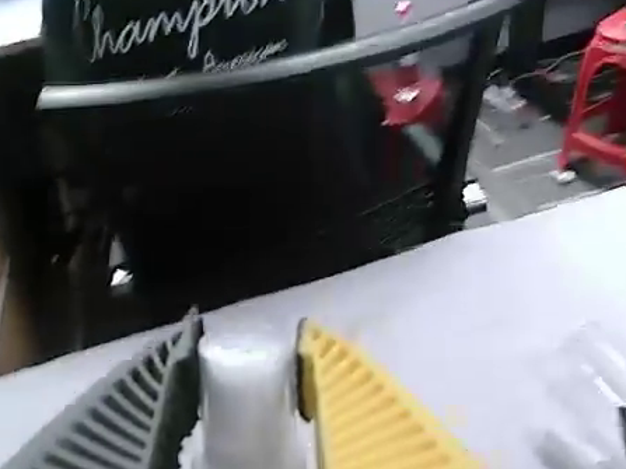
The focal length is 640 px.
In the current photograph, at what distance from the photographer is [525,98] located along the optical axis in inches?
80.02

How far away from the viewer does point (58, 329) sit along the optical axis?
1.425 meters

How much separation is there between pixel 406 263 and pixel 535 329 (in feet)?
0.358

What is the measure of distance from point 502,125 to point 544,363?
1.582 metres

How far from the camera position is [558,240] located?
557 mm

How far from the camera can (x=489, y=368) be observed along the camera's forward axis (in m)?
0.474

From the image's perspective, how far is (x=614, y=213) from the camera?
57.6cm

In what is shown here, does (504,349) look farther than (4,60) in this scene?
No

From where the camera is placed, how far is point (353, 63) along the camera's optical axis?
1.975 ft

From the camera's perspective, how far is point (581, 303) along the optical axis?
1.678ft

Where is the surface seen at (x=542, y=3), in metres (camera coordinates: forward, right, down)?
(2.081, 0.735, -0.744)

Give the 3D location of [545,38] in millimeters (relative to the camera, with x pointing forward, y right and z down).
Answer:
(2185, 778, -661)

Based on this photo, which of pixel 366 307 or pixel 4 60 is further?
pixel 4 60

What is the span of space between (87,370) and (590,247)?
0.423m

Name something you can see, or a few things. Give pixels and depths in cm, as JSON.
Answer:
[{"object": "dark chair", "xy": [280, 76], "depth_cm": 60.1}]

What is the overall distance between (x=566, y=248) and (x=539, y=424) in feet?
0.548

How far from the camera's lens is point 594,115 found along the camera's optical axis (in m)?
1.840
